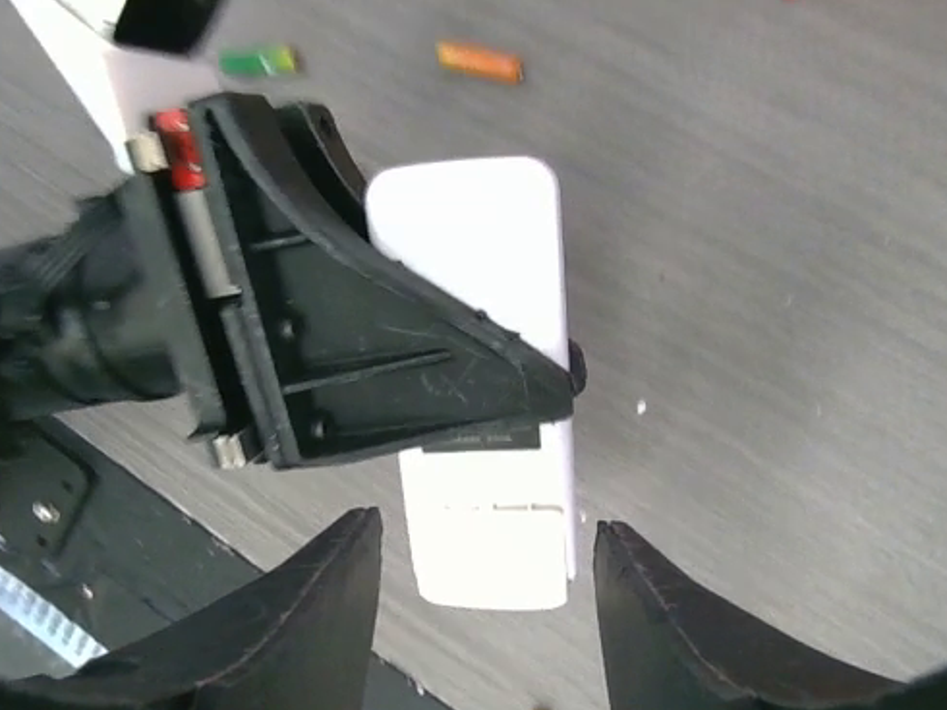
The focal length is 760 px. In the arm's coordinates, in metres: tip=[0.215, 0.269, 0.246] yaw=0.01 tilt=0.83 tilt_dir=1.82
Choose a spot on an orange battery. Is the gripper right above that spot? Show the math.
Orange battery: at (455, 55)
Spot straight below the gripper: (555, 482)
Offset right in the image ≈ -0.077 m
Offset up in the image ≈ 0.188 m
Image right, in the arm's axes = (cos(yaw), sin(yaw)) = (cos(0.01), sin(0.01)) = (1.000, 0.010)
Image up, in the arm's axes = (-sin(yaw), cos(yaw)) = (-0.010, 1.000)
Move = offset right × image right + offset up × image up = -0.077 × (1.000, 0.010) + 0.188 × (-0.010, 1.000) = (-0.079, 0.187) m
New position = tip + move = (0.215, 0.269) + (-0.079, 0.187) = (0.136, 0.456) m
Distance to move = √((-0.079)² + 0.187²) = 0.203 m
Lined up (within 0.02 m)? 0.203 ≥ 0.02, so no
